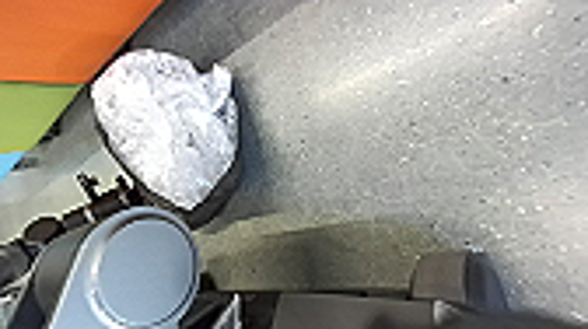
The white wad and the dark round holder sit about 164 millimeters from each other.
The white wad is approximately 245 millimeters in width.
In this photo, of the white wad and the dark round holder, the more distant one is the dark round holder.
